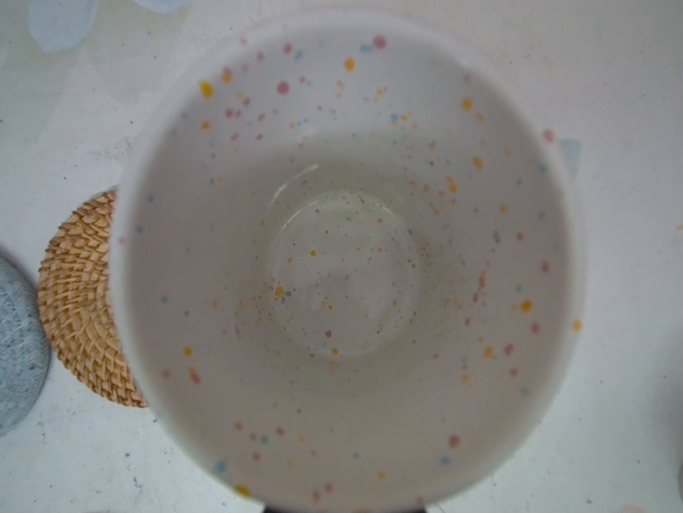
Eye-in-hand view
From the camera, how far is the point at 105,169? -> Roughly 15.6 cm.
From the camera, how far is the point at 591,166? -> Roughly 15.8 cm.
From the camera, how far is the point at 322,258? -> Roughly 14.9 cm.
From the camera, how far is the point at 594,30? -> Roughly 15.9 cm.
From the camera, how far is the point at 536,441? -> Roughly 15.5 cm.
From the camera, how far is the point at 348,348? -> Roughly 14.4 cm.
